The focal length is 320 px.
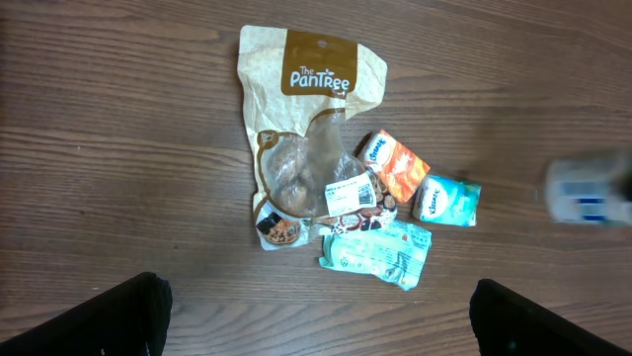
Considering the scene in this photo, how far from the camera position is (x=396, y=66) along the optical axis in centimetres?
38.3

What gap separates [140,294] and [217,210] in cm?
25.2

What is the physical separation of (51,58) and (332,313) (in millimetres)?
378

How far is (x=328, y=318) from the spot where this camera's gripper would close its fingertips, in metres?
0.292

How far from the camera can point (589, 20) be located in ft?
1.512

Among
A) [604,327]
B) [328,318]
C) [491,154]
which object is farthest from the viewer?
[604,327]

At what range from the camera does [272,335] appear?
34.4 centimetres

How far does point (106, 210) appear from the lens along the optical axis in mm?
306

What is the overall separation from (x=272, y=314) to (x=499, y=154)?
0.346 m

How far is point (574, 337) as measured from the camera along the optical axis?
0.201 ft

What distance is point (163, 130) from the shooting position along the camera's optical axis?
319 millimetres

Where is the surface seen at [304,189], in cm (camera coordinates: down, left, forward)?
(1.0, 1.2, 31.6)

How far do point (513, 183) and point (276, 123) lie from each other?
1.066 ft

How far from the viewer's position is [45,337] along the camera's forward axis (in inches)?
2.30

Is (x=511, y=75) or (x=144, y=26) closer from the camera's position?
(x=144, y=26)

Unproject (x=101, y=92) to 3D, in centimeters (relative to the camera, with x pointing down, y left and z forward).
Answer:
(-8.3, 20.7, 30.5)

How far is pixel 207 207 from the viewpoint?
32.8cm

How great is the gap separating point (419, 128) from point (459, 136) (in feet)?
0.191

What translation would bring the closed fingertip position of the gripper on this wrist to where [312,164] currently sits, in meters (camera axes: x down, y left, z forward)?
(-0.048, 0.004, 0.219)

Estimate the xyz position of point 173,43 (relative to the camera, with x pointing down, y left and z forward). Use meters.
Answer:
(-0.137, 0.145, 0.321)

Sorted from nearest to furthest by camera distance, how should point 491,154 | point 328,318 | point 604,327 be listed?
1. point 328,318
2. point 491,154
3. point 604,327

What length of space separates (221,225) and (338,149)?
14.4cm

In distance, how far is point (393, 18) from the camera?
38.3 cm

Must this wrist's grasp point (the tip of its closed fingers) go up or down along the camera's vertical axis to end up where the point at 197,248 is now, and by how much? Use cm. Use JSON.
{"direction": "down", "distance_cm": 3.7}

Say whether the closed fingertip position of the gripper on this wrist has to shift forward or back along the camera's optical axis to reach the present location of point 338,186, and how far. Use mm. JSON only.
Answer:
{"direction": "forward", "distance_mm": 210}

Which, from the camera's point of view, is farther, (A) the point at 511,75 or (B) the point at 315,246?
(A) the point at 511,75
